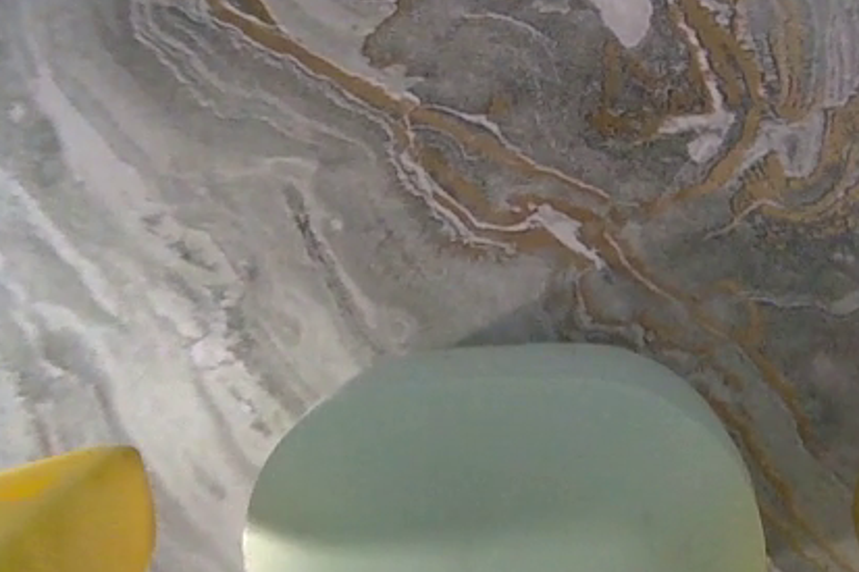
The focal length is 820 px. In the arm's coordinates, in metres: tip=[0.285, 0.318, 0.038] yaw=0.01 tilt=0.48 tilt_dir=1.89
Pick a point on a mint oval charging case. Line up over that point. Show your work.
Mint oval charging case: pixel (502, 518)
Going straight down, the gripper lands at: (504, 481)
Offset right in the picture: about 0.000 m
Offset up in the picture: about -0.002 m
Picture right, in the arm's axes = (cos(yaw), sin(yaw)) = (cos(0.01), sin(0.01)) = (1.000, 0.010)
Picture up, in the arm's axes = (-sin(yaw), cos(yaw)) = (-0.010, 1.000)
Move = offset right * picture right + offset up * picture up = 0.000 * (1.000, 0.010) + (-0.002) * (-0.010, 1.000) = (0.000, -0.002) m
Target = tip + move = (0.285, 0.318) + (0.000, -0.002) = (0.285, 0.316) m
Distance to move = sqrt(0.000^2 + (-0.002)^2) = 0.002 m
Lined up before the move (within 0.02 m)? 0.002 < 0.02, so yes
